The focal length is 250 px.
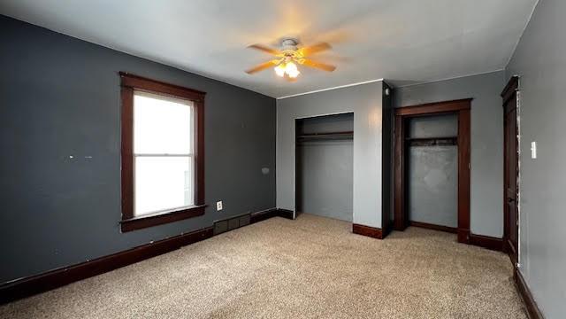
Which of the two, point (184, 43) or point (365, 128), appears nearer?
point (184, 43)

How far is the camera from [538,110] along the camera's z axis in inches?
73.3

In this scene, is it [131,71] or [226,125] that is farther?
[226,125]

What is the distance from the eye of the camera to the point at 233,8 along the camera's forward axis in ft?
6.48

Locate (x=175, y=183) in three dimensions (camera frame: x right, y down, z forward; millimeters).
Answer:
(-1481, 335, 3426)

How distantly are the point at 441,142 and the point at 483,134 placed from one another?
2.27ft

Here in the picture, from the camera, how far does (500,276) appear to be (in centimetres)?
254

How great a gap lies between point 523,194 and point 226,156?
3.59m

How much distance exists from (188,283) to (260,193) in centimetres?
236

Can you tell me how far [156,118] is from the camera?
3219mm

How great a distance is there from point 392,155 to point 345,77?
4.95ft

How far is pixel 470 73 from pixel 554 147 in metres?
2.34

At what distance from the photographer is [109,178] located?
2727 millimetres

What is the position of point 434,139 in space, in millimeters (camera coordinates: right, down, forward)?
(2498, -328, 4094)

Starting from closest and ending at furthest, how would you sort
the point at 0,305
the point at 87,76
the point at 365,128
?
the point at 0,305, the point at 87,76, the point at 365,128

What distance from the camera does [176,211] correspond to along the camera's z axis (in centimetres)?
331

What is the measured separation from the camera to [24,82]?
2.21 metres

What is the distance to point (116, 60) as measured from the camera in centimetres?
278

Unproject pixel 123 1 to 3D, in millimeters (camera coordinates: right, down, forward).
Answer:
(-1220, -1207, 1899)

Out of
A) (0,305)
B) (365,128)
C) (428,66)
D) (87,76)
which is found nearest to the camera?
(0,305)

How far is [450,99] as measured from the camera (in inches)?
143

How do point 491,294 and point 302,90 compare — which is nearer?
point 491,294

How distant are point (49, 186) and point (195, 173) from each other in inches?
61.3
